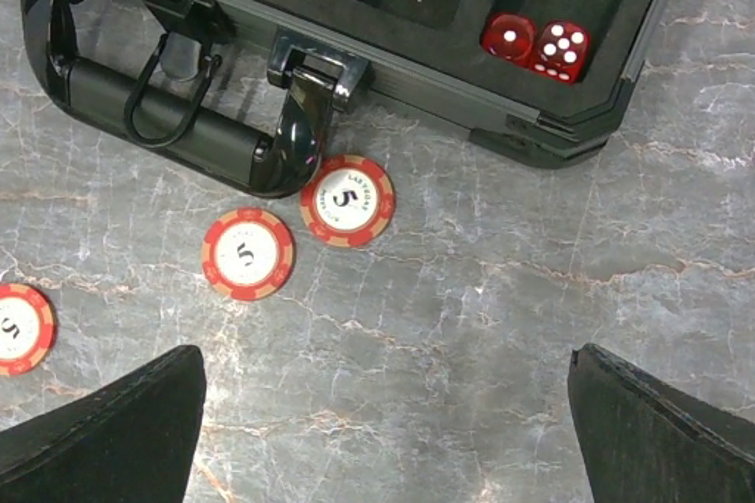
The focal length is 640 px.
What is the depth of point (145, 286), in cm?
27.5
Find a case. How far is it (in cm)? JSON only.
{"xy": [366, 28], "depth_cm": 22.5}
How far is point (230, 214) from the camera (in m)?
0.27
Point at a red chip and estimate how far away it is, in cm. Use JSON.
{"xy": [11, 331], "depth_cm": 27.4}
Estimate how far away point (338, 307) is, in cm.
26.8
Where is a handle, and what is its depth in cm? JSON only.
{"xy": [263, 164], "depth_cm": 25.4}
